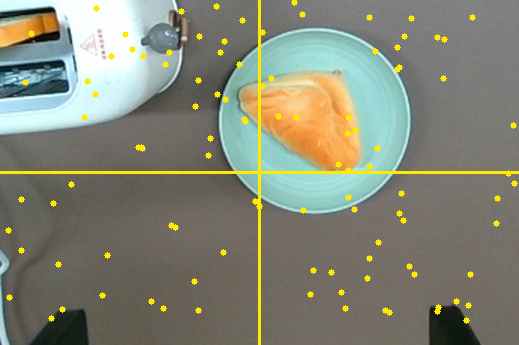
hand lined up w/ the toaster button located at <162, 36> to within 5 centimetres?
no

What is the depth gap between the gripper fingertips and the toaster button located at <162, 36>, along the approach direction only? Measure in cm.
That'd be 31.8 centimetres.

